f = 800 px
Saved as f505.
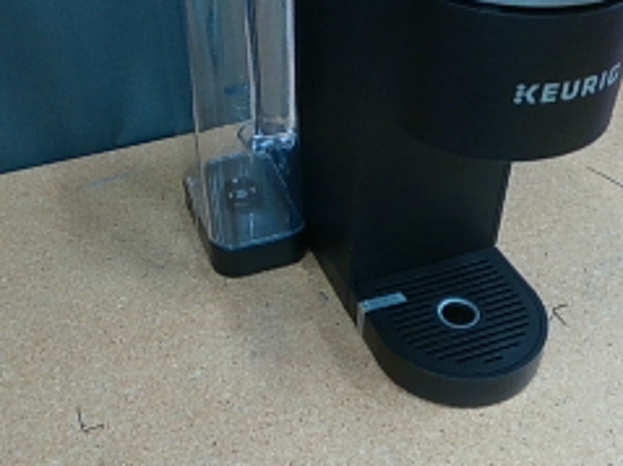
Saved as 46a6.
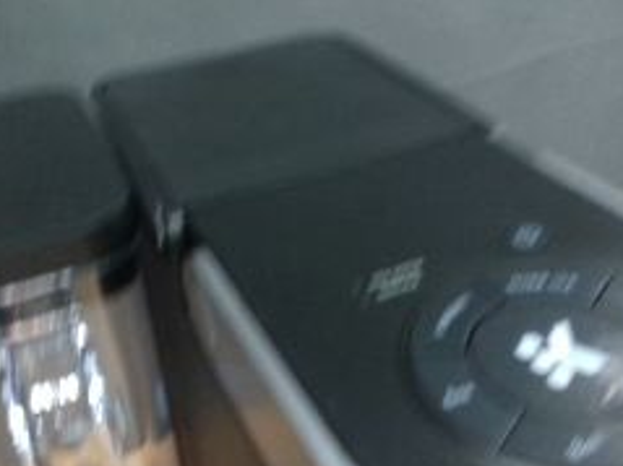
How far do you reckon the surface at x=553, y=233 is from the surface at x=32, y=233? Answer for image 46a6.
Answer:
Roughly 14.9 cm.
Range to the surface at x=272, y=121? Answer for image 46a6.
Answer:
The depth is 29.2 cm.
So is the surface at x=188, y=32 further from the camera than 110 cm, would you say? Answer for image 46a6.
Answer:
no
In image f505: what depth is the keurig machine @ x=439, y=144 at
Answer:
40.1 cm.
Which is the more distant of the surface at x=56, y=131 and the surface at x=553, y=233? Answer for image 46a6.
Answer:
Looks like the surface at x=56, y=131.
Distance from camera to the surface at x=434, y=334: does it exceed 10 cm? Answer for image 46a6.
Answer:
yes
